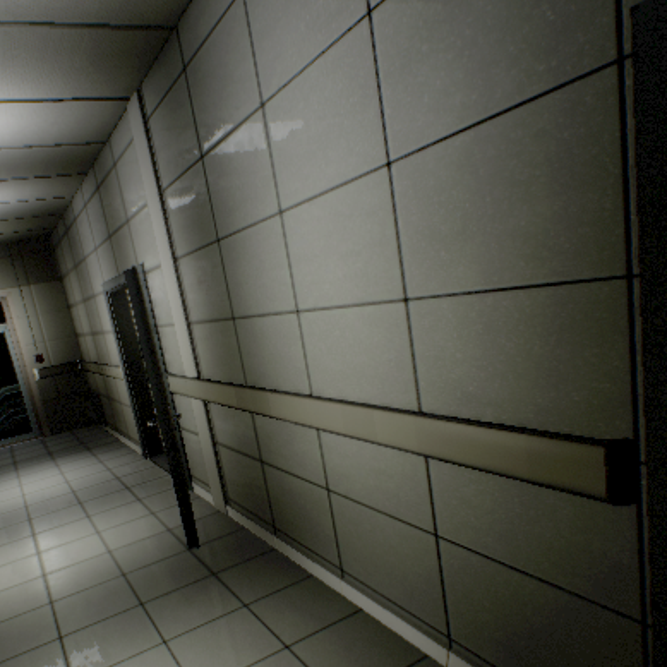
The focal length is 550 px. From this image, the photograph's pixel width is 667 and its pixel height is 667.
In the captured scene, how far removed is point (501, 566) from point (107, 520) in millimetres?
3832

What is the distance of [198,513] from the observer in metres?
4.48

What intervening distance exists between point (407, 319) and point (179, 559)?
2614 millimetres

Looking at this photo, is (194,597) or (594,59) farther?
(194,597)

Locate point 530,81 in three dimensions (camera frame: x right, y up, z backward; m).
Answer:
(0.50, 0.64, -1.65)

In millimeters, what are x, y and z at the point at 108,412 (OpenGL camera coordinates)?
(-3552, -1256, -8179)

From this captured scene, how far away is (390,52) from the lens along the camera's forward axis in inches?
80.6

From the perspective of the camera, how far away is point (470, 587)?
2144mm

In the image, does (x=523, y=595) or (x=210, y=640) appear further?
(x=210, y=640)

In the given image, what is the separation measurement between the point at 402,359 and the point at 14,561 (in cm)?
376

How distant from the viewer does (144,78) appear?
3937 mm

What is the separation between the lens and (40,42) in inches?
122

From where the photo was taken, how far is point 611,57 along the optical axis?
58.3 inches

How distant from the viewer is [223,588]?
3.19 metres

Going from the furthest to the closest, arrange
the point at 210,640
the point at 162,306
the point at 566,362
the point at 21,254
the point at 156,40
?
the point at 21,254, the point at 162,306, the point at 156,40, the point at 210,640, the point at 566,362

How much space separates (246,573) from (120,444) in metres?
4.83

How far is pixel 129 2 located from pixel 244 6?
702mm

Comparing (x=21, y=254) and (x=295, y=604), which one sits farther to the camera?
(x=21, y=254)

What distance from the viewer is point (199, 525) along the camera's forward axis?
4220 millimetres

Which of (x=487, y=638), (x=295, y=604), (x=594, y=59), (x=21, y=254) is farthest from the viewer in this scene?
(x=21, y=254)

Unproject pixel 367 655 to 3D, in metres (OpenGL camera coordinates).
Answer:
(0.16, -1.53, -2.44)

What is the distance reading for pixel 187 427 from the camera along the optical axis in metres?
4.86

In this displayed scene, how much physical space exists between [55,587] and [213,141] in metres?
3.13
